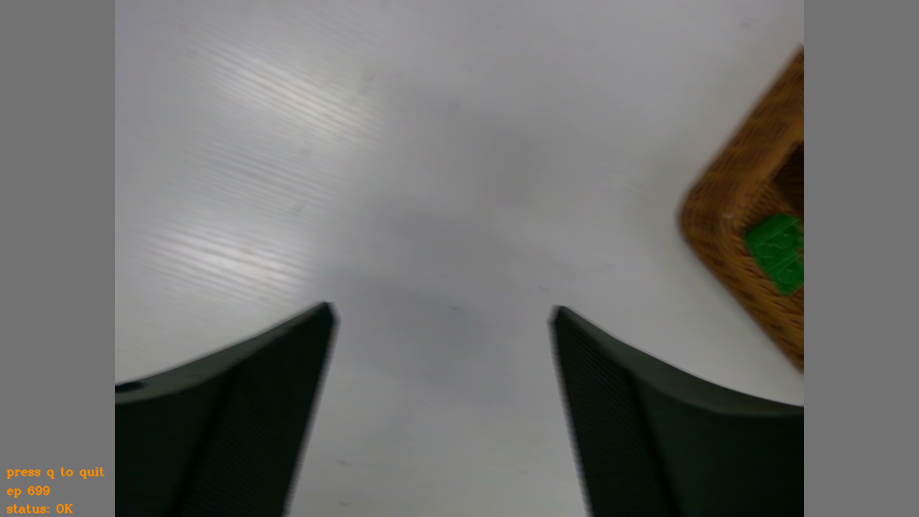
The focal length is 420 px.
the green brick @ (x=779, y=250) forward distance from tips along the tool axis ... 15.8 cm
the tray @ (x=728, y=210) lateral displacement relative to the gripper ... right 20.5 cm
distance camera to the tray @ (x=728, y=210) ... 31.0 cm
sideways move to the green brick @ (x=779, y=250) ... right 28.1 cm
